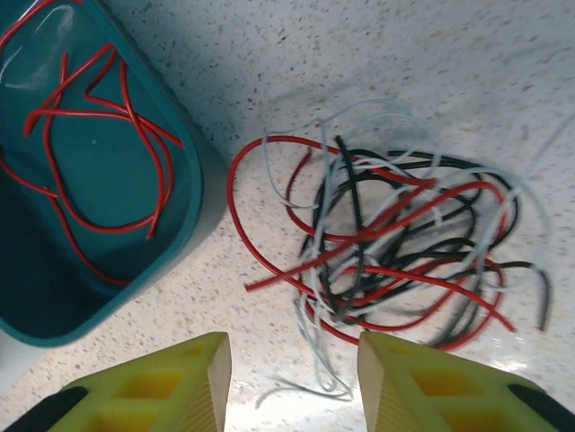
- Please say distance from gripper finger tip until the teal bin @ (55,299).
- The gap from the gripper tips to the teal bin @ (55,299) is around 20.8 cm.
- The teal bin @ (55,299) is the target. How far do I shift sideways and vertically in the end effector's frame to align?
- The sideways and vertical offset from the gripper's axis to the teal bin @ (55,299) is 15.6 cm to the left and 7.6 cm down.
